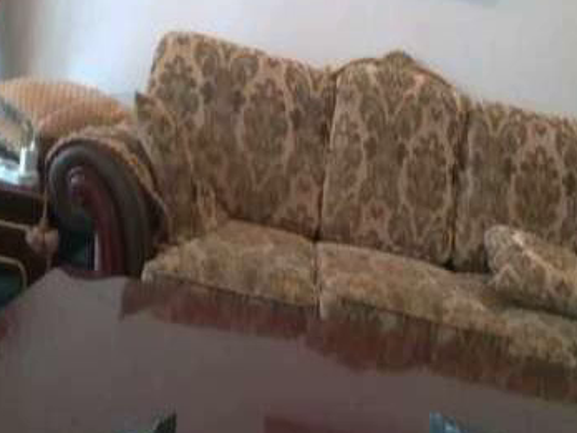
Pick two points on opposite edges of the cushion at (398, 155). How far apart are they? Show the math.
Real span ≈ 52.8 cm
Endpoints: (328, 148), (459, 162)
Span in pixels = sqrt((459 - 328)^2 + (162 - 148)^2) = 132 px
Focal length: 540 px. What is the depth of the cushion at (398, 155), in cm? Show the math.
Distance from the camera = focal length * real span / span in pixels = 540 * 52.8 / 132 = 216.0 cm
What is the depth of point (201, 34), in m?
2.426
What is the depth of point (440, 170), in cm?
216.3
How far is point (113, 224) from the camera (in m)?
1.621
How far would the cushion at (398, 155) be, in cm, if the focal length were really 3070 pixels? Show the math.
Distance from the camera = focal length * real span / span in pixels = 3070 * 52.8 / 132 = 1228.0 cm
